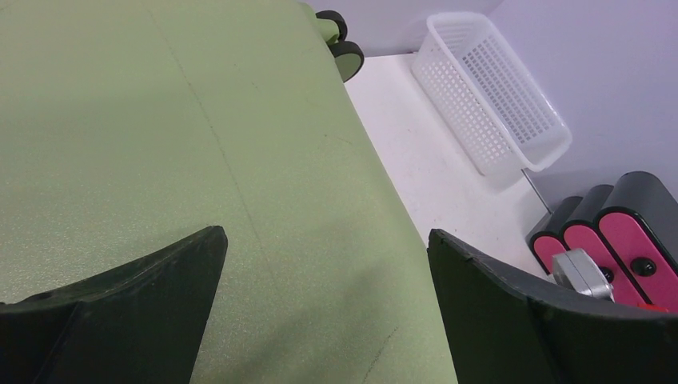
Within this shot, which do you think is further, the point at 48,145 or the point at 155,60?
the point at 155,60

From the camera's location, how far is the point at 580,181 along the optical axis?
0.776m

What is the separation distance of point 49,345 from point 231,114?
5.77 inches

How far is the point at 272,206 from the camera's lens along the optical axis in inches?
7.02

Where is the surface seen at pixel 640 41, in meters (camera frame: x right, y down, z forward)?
(0.567, -0.289, 0.638)

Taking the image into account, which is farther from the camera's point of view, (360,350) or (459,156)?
(459,156)

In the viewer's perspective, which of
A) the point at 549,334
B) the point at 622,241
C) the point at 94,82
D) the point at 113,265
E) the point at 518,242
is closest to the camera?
the point at 549,334

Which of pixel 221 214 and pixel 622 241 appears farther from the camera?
pixel 622 241

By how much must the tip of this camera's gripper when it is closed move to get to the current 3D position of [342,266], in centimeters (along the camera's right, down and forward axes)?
(0.8, 2.0, 3.4)

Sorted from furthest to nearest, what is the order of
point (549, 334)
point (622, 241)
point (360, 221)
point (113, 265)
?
point (622, 241) > point (360, 221) > point (113, 265) > point (549, 334)

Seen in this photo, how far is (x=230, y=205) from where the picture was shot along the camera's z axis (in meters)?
0.167

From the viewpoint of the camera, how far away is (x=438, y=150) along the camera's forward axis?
65.7 centimetres

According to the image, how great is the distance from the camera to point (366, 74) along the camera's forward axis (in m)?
0.647

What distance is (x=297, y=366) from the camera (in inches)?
5.98

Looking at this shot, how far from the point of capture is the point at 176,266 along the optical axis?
0.347ft

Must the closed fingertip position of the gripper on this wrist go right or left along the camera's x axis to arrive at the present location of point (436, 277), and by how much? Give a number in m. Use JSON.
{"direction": "right", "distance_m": 0.044}

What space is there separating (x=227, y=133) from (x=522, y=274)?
151 millimetres

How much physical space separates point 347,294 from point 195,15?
183 millimetres

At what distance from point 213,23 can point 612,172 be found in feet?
2.775

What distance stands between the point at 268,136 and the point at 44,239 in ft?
0.359

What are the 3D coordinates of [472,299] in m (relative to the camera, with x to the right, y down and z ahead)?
(0.039, 0.030, 0.100)

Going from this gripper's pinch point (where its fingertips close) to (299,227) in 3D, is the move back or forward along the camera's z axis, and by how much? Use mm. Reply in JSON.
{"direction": "forward", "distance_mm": 31}

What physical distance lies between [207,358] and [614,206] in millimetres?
647

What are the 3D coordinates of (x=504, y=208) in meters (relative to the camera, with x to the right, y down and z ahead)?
(0.335, 0.024, 0.688)

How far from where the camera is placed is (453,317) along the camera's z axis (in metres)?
0.116

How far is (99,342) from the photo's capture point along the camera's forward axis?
0.238ft

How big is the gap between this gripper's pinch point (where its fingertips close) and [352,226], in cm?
5.0
